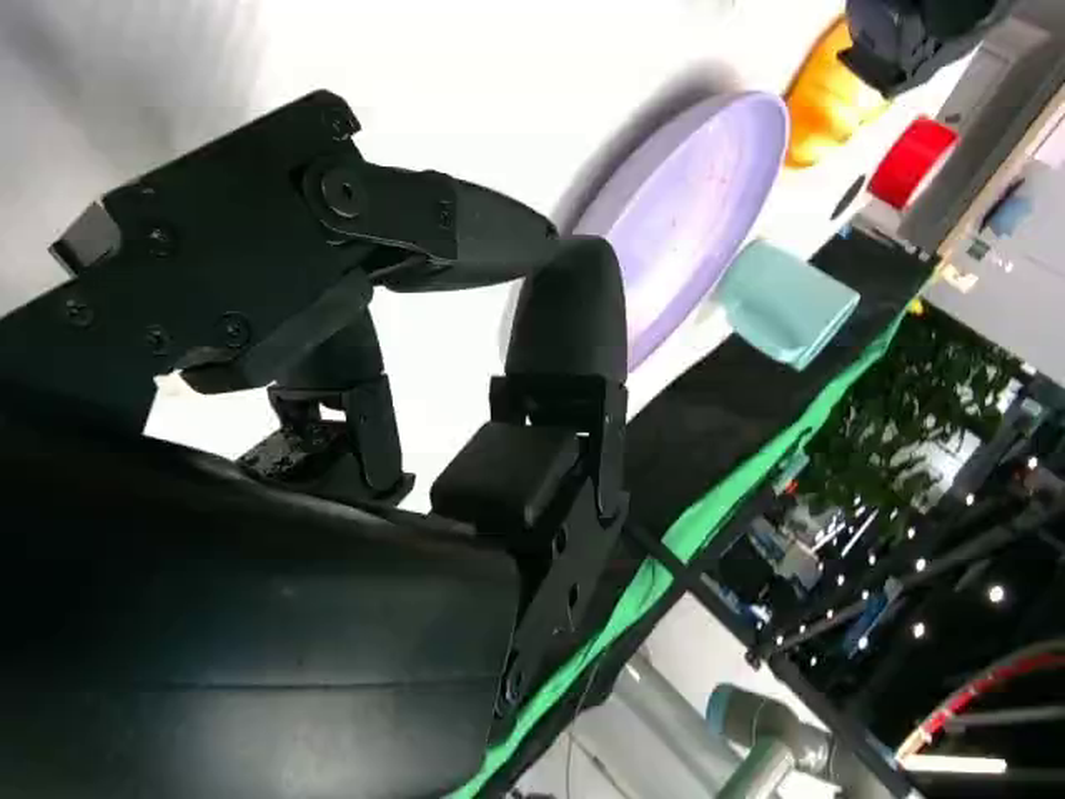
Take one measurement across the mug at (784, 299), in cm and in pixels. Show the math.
True span ≈ 8.4 cm
Opposite edges: (754, 346), (809, 263)
Span in the image = sqrt((809 - 754)^2 + (346 - 263)^2) = 100 px
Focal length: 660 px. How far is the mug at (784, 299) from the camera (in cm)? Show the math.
Depth = focal length * true span / span in the image = 660 * 8.4 / 100 = 55.4 cm
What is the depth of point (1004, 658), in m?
4.561
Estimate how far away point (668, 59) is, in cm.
27.0
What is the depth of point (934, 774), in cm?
459.4
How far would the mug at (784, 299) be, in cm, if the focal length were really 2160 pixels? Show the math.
Depth = focal length * true span / span in the image = 2160 * 8.4 / 100 = 181.4 cm
